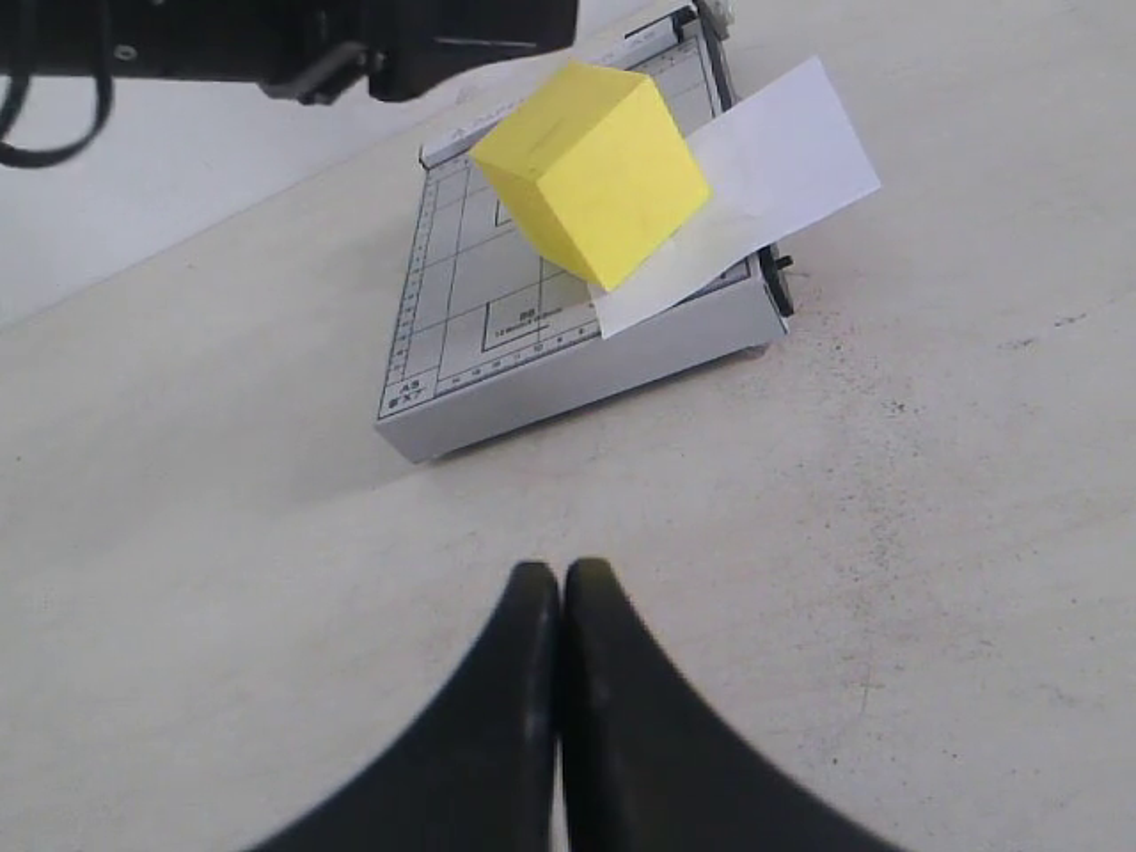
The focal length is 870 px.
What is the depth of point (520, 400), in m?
0.370
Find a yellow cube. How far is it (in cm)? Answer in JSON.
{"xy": [593, 169], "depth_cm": 33.1}
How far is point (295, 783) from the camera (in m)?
0.329
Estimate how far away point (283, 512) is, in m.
0.443
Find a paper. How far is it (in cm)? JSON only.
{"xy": [783, 158], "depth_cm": 35.1}
